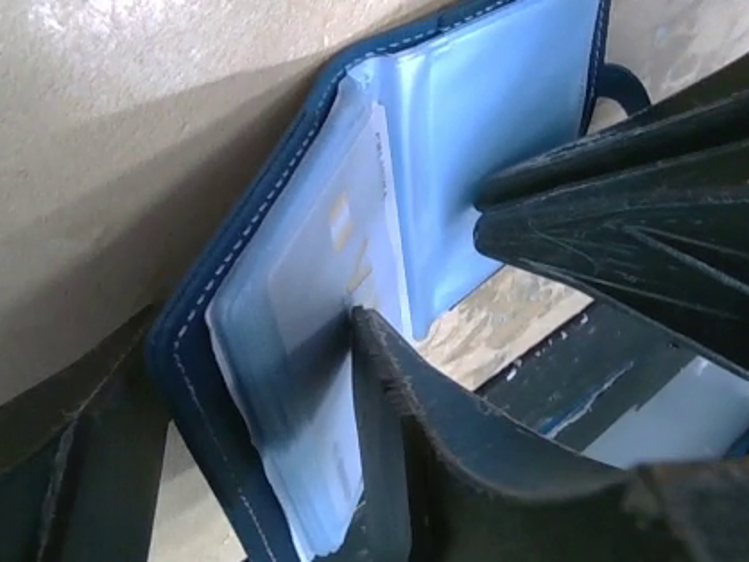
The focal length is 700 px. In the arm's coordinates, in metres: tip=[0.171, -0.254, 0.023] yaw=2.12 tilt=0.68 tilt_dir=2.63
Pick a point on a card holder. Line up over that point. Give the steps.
Card holder: at (491, 81)
Where the gripper would land: (259, 317)
Gap right in the image ≈ 0.070 m
Gap up in the image ≈ 0.037 m
Image right, in the arm's axes = (cos(yaw), sin(yaw)) = (cos(2.12), sin(2.12)) = (-0.522, 0.853)
Image up, in the arm's axes = (-sin(yaw), cos(yaw)) = (-0.853, -0.522)
Move = gap right · image right + gap up · image up = 0.070 · (-0.522, 0.853) + 0.037 · (-0.853, -0.522) = (-0.068, 0.040) m
Target = tip + move = (0.171, -0.254) + (-0.068, 0.040) = (0.103, -0.214) m
Length of the move = √((-0.068)² + 0.040²) = 0.079 m
Lined up already (within 0.02 m)? 0.079 ≥ 0.02, so no
